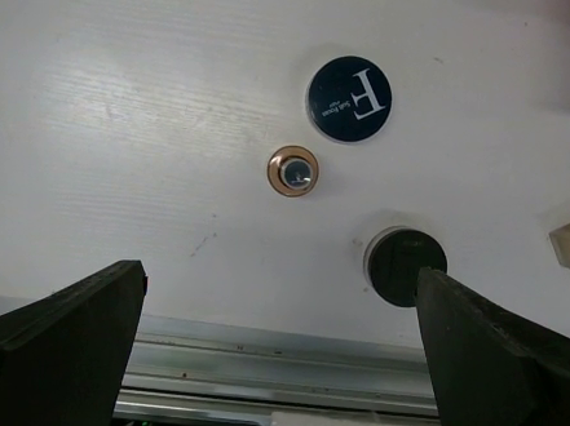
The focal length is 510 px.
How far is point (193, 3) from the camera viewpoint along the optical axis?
0.388 metres

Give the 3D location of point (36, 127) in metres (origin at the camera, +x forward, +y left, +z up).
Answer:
(0.392, 0.190, 0.066)

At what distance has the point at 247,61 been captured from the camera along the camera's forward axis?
1.296 ft

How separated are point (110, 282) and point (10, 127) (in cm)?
32.3

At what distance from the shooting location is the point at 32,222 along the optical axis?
400 millimetres

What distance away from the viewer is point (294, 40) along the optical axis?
0.395 metres

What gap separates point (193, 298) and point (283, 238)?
3.49 inches

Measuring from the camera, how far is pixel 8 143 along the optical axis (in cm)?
39.3

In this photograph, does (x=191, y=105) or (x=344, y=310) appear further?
(x=344, y=310)

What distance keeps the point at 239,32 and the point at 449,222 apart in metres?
0.227

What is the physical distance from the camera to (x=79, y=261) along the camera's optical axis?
1.332ft

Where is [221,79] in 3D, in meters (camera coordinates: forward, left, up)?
(0.395, 0.049, 0.103)

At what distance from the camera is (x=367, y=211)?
0.413m

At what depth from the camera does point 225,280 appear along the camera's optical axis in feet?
1.358

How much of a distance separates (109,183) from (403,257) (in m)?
0.237

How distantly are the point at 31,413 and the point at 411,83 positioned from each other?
0.373 metres

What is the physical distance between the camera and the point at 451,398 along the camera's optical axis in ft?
0.376

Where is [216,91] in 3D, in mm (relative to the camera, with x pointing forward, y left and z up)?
(396, 53, 95)

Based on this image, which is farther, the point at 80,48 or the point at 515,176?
the point at 515,176

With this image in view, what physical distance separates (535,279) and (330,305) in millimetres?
179
